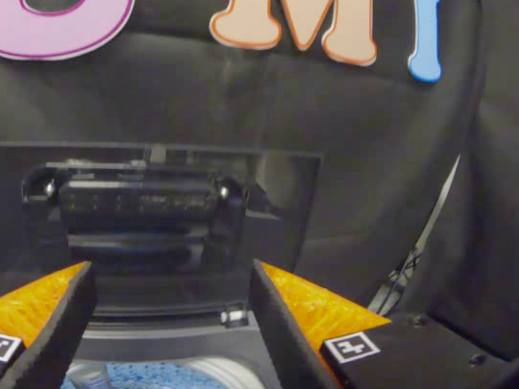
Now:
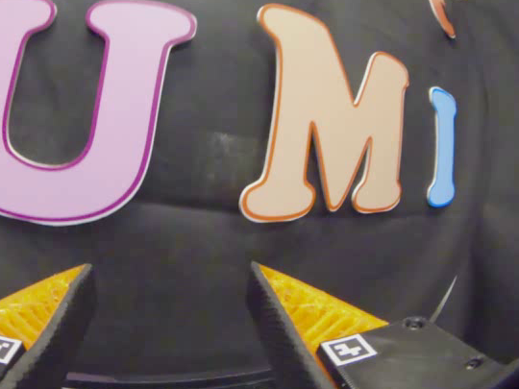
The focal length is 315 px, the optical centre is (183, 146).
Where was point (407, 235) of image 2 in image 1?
[392, 100]
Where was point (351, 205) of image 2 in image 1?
[321, 48]
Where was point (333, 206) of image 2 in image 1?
[302, 45]
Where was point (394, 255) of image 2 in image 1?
[377, 112]
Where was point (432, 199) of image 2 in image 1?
[414, 70]
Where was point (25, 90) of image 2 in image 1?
out of view
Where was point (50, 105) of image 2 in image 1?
out of view
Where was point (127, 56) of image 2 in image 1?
out of view
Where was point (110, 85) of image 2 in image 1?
out of view
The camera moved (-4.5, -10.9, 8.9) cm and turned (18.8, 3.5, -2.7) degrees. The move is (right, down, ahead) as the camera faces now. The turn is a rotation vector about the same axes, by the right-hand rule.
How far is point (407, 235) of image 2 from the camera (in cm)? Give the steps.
Match in image 1: (392, 100)
Lens distortion: too large to triangulate
Estimated depth ~ 45.7 cm
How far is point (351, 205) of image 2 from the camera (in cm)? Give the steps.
Match in image 1: (321, 48)
Lens distortion: too large to triangulate
Estimated depth ~ 41.2 cm
